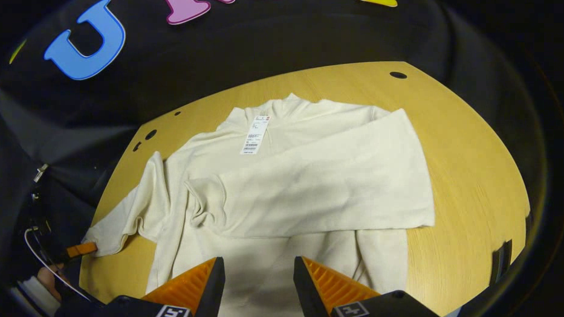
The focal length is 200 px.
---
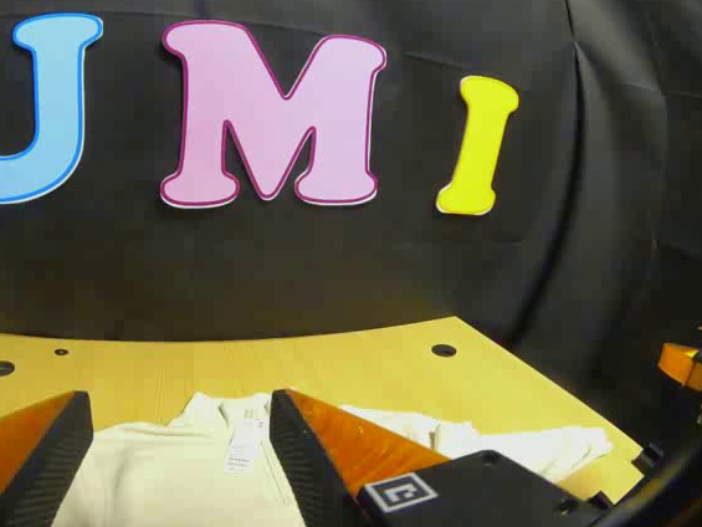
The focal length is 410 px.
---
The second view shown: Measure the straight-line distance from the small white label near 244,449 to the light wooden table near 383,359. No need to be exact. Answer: The small white label near 244,449 and the light wooden table near 383,359 sit about 35 centimetres from each other.
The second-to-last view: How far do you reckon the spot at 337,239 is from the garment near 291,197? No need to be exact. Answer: The vector from the spot at 337,239 to the garment near 291,197 has a length of 10 centimetres.
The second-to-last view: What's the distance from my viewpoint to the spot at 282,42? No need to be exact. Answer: The depth of the spot at 282,42 is 49 centimetres.
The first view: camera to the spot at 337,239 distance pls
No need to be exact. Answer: From where the picture was taken, the spot at 337,239 is about 21 centimetres away.
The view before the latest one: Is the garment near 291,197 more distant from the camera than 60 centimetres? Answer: No.
